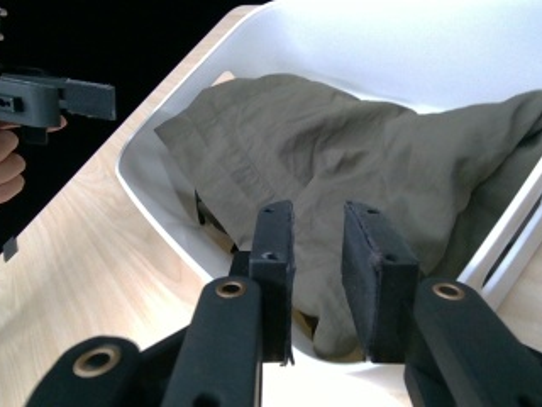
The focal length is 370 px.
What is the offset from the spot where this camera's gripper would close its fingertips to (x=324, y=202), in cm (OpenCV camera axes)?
(2.1, -0.7, 11.2)

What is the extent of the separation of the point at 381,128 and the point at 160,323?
9.25 inches

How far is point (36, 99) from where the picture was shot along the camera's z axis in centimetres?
21.0

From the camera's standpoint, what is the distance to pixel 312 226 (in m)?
0.22

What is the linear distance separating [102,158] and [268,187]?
0.39m

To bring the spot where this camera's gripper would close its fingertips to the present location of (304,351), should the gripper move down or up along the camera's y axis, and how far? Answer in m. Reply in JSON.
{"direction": "down", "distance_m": 0.048}

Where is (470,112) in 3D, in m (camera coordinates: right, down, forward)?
(0.083, -0.038, 0.150)

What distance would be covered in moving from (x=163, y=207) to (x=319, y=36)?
0.626ft

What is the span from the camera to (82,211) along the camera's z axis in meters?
0.49

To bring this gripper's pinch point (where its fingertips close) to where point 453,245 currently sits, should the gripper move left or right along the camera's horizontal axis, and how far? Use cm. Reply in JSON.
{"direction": "right", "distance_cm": 6.2}

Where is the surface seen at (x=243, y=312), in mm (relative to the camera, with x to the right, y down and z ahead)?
(-5, 19, 63)

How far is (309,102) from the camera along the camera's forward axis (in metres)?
0.27

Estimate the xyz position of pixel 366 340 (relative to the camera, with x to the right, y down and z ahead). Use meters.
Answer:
(0.020, 0.029, 0.078)

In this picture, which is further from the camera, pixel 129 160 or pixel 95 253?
pixel 95 253

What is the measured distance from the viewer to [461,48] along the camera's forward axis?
0.21 meters

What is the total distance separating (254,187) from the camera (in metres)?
0.25

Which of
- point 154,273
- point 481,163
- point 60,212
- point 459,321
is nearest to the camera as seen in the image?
point 459,321

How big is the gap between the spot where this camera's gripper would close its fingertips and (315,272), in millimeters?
50

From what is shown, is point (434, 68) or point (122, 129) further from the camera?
point (122, 129)

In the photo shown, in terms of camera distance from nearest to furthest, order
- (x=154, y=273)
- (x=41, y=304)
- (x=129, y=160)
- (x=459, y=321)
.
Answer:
(x=459, y=321), (x=129, y=160), (x=154, y=273), (x=41, y=304)

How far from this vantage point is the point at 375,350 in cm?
7.5

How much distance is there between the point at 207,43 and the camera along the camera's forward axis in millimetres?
586

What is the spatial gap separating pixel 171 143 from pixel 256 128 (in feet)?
0.23

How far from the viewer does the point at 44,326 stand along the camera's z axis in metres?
0.39

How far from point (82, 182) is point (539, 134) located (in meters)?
0.55

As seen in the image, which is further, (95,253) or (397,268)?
(95,253)

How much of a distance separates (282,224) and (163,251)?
0.29 meters
